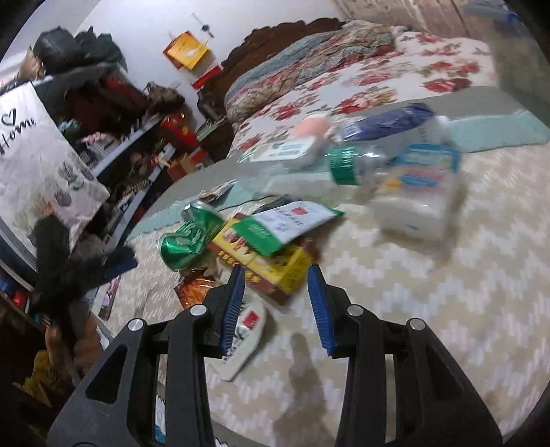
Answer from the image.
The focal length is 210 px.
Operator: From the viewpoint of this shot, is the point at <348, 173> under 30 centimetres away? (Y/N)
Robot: Y
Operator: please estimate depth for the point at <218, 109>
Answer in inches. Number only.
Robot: 77.5
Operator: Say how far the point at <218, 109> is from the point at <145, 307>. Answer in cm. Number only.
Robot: 218.3
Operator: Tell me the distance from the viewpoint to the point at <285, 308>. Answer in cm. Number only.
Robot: 16.4
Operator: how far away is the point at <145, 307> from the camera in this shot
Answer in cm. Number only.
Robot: 27.5
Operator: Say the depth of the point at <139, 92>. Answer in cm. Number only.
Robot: 145.0
